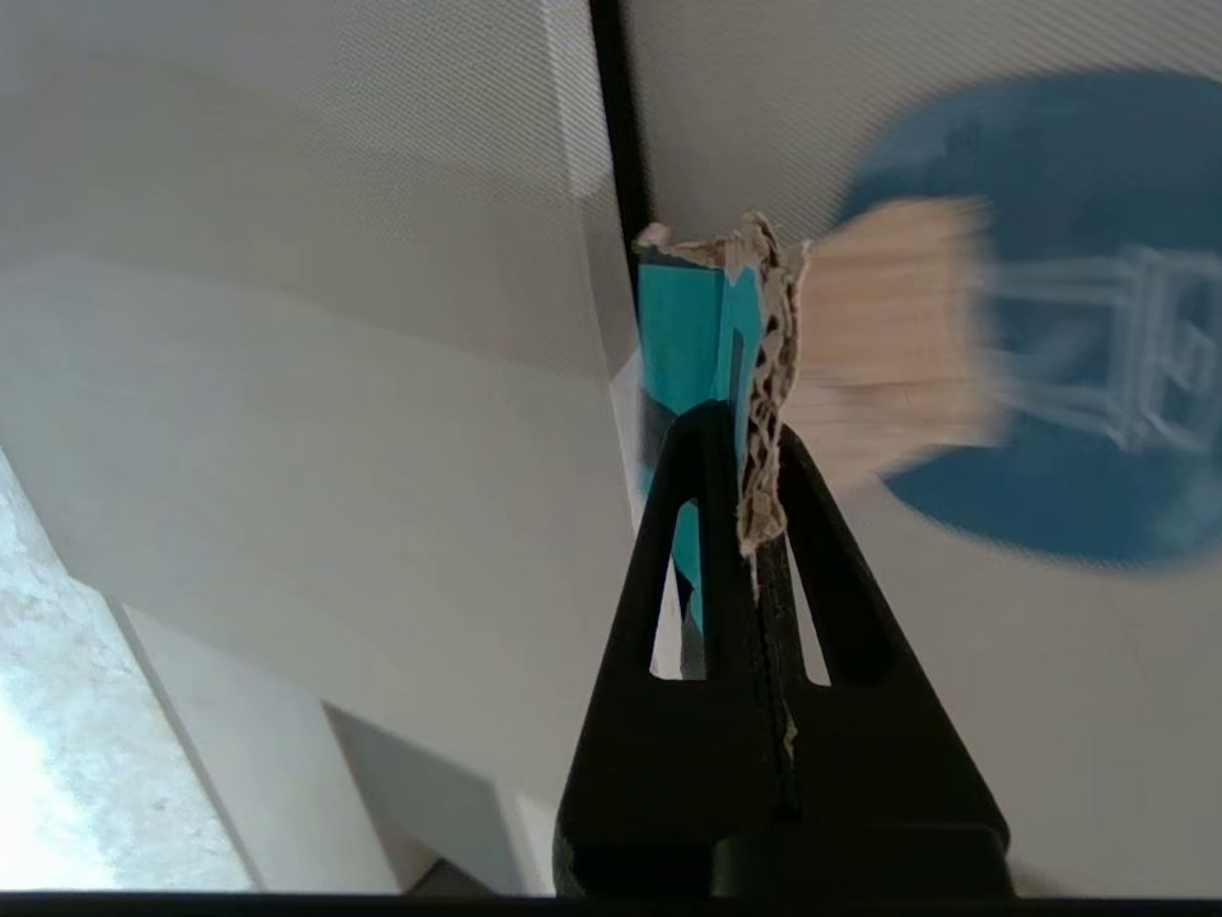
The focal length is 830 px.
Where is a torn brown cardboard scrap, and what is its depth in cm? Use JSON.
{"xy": [892, 403], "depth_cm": 16.5}
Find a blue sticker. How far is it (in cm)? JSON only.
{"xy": [1158, 284], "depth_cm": 13.0}
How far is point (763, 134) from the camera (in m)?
0.16
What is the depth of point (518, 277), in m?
0.20
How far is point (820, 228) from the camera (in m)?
0.16
